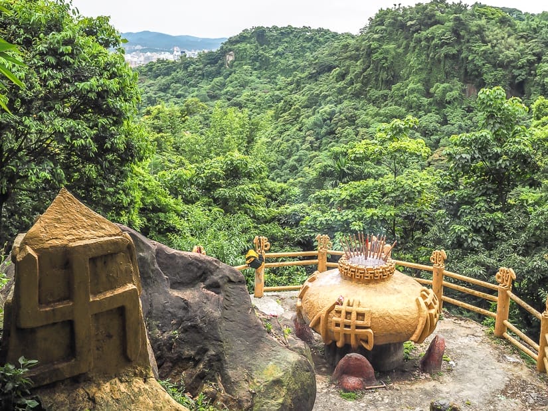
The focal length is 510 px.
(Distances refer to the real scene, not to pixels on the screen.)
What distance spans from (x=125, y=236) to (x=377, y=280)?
4874 millimetres

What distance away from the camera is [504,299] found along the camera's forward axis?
8609mm

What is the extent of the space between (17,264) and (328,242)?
8.77m

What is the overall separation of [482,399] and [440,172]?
7649mm

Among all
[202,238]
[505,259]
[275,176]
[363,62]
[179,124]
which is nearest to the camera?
[505,259]

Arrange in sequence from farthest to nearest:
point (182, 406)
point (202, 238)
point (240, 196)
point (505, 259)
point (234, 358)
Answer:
point (240, 196) → point (202, 238) → point (505, 259) → point (234, 358) → point (182, 406)

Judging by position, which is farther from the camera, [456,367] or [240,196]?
[240,196]

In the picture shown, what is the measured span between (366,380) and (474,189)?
262 inches

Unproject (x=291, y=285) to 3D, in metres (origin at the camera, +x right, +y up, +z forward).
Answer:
(0.39, -1.74, 11.08)

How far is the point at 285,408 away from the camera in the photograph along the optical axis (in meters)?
4.73

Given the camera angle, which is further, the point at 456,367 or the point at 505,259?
the point at 505,259

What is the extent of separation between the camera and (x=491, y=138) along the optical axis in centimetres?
1161

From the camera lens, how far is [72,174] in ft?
30.2

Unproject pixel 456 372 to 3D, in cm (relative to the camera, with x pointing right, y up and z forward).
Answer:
(276, -253, 773)

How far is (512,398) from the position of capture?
705 centimetres

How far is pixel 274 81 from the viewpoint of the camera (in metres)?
43.0

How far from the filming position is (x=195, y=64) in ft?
159

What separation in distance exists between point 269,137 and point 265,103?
8.20m

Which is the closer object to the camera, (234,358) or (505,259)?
(234,358)

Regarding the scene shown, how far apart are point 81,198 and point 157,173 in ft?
22.2

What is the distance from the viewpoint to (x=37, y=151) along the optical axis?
8867 millimetres

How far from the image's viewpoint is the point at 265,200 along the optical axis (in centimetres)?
1656

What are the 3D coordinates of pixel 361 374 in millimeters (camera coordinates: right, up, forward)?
(1241, -2388, 7242)
